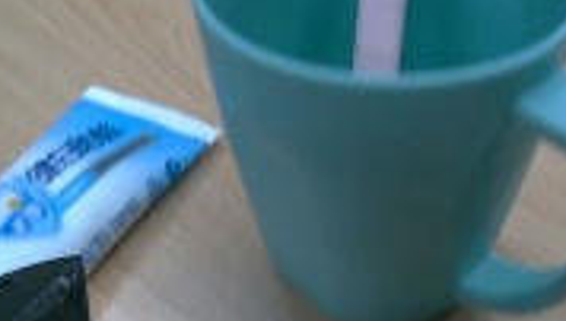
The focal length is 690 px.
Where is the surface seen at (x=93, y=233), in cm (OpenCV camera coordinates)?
(-5.9, 2.3, 21.9)

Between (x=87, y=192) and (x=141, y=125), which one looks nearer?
(x=87, y=192)

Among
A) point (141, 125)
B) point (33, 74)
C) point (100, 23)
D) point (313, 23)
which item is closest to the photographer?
point (313, 23)

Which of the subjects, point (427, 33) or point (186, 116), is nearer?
point (427, 33)

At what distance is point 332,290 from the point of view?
0.633ft

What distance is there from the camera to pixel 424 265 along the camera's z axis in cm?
17.5

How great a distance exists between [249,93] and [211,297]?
0.092 metres

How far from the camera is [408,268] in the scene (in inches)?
6.89

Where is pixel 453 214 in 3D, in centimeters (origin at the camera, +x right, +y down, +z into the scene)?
(4.0, 1.3, 15.8)

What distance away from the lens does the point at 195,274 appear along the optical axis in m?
0.224

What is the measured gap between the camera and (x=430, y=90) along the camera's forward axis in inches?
5.03

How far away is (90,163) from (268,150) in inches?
4.04

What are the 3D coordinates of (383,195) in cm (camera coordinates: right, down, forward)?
(2.2, 0.8, 15.1)

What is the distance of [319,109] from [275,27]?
0.067 meters

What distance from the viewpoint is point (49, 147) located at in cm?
24.5

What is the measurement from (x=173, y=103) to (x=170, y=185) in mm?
46

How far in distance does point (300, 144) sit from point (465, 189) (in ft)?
0.127

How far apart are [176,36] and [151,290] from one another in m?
0.136

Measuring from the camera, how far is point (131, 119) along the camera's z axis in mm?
264

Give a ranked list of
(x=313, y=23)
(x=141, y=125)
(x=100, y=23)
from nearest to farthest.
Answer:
(x=313, y=23) → (x=141, y=125) → (x=100, y=23)

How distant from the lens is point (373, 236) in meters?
0.164

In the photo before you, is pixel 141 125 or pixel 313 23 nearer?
pixel 313 23

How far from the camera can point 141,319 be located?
0.214 m
